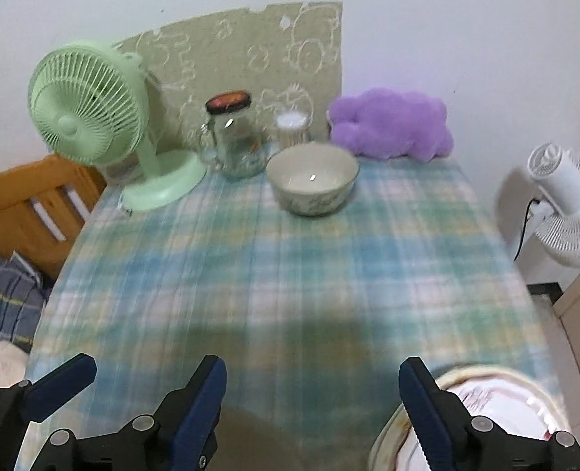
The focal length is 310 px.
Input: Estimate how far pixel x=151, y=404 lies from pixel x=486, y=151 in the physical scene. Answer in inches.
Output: About 30.5 in, straight-line.
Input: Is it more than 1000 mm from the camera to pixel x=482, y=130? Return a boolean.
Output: false
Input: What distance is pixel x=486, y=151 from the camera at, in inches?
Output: About 23.1 in from the camera.
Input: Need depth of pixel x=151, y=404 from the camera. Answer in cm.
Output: Estimated at 26.2 cm.
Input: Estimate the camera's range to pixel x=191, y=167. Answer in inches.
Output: It's about 20.8 in away.
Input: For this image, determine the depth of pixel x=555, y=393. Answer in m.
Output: 0.209 m or so.
